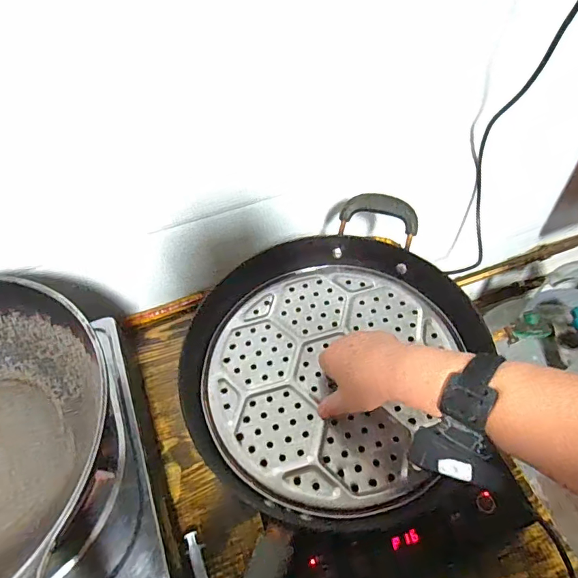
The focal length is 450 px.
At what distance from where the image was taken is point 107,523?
0.450m

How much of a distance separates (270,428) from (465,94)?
519 millimetres

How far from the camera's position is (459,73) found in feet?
1.984

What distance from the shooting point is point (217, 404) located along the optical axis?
49.8 cm

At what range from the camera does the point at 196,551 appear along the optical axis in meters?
0.513

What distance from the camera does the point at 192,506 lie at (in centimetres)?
54.9

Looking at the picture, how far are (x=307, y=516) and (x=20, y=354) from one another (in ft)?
1.183

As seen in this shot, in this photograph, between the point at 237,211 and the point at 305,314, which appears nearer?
the point at 305,314

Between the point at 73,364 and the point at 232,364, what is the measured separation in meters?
0.174

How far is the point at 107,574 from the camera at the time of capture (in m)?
0.429

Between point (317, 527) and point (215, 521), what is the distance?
167 mm

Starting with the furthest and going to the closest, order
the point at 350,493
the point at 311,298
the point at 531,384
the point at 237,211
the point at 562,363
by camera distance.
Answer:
the point at 562,363
the point at 237,211
the point at 311,298
the point at 350,493
the point at 531,384

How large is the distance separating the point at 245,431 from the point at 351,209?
307mm

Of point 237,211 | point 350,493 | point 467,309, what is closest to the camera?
point 350,493

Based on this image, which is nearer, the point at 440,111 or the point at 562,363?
the point at 440,111

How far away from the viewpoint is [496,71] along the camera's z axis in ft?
1.900

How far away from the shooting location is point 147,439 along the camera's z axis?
58.7 cm

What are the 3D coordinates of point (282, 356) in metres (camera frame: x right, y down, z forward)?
(-0.008, 0.081, 0.530)

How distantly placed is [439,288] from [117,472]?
42.4cm

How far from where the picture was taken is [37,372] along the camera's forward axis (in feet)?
1.628

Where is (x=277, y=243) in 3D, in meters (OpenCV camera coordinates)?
(-0.017, -0.070, 0.686)

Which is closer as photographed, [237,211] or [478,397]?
[478,397]

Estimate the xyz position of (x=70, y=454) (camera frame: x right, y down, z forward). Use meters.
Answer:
(-0.222, 0.168, 0.452)
